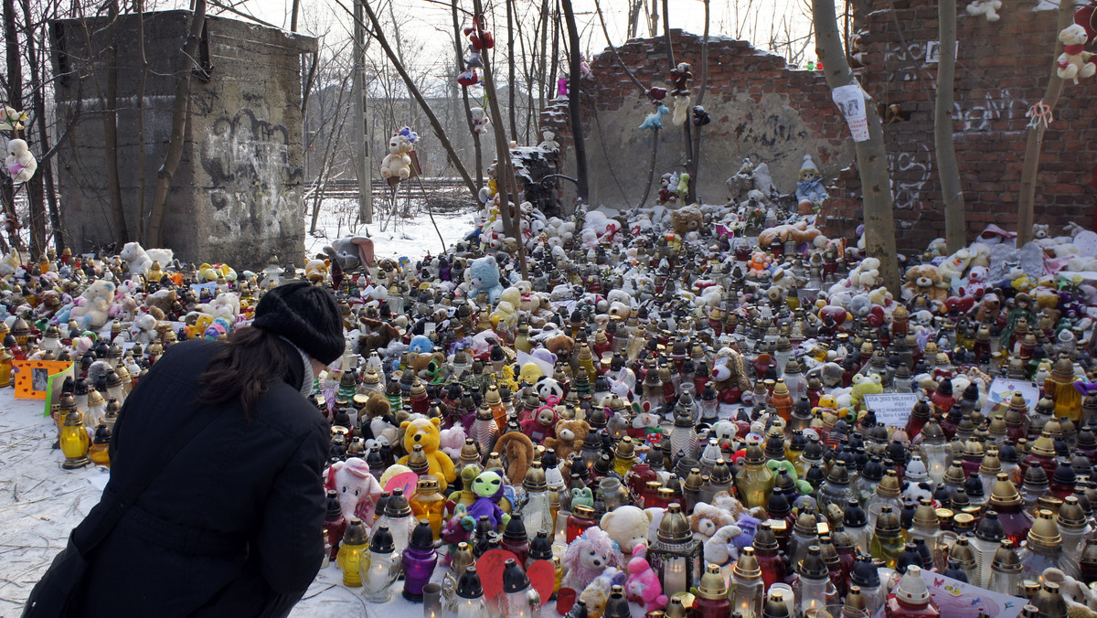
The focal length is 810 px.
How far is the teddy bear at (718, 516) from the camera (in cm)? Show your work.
Edge pixels: (691, 530), (740, 502)
True size ≈ 19.6 cm
Size in the image = sqrt((740 - 691)^2 + (530 - 502)^2) = 56 px
Distance from the camera = focal length * true size / size in the image = 810 * 19.6 / 56 = 283.5 cm
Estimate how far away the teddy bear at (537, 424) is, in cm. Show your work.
Edge pixels: (523, 433), (552, 408)
True size ≈ 17.7 cm
Size in the image = sqrt((552 - 523)^2 + (433 - 408)^2) = 38 px
Distance from the camera = focal length * true size / size in the image = 810 * 17.7 / 38 = 377.3 cm
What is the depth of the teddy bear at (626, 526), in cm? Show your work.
Edge pixels: (615, 509), (645, 542)
True size ≈ 15.2 cm
Size in the image = sqrt((645 - 615)^2 + (542 - 509)^2) = 45 px
Distance from the camera = focal length * true size / size in the image = 810 * 15.2 / 45 = 273.6 cm
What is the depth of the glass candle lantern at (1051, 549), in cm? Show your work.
Edge pixels: (1039, 515), (1039, 580)
True size ≈ 20.0 cm
Size in the image = 580 - 515 = 65 px
Distance from the camera = focal length * true size / size in the image = 810 * 20.0 / 65 = 249.2 cm
